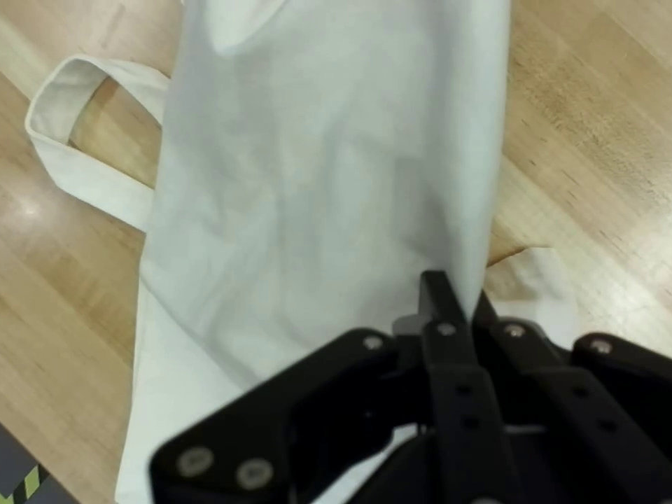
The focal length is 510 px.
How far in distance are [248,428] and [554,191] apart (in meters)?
0.215

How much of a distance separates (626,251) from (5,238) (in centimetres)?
35.6

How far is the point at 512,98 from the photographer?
0.828 feet

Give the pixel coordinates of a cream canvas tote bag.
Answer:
(325, 183)

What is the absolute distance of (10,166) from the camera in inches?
12.49

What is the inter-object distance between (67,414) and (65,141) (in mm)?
169

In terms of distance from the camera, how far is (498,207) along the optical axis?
0.858ft

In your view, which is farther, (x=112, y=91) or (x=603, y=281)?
(x=112, y=91)

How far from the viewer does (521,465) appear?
8.5cm

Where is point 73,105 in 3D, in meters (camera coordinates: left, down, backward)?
(0.150, -0.084, -0.304)

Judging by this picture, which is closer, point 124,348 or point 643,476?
point 643,476

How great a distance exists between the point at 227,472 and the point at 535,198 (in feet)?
0.722

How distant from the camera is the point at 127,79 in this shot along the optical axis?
28.3 cm

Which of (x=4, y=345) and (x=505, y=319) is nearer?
(x=505, y=319)

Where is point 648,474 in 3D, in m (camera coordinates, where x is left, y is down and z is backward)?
(-0.045, 0.032, -0.072)

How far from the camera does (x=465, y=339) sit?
0.399 feet

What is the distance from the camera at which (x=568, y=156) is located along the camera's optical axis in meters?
0.251

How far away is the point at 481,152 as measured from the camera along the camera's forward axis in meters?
0.153
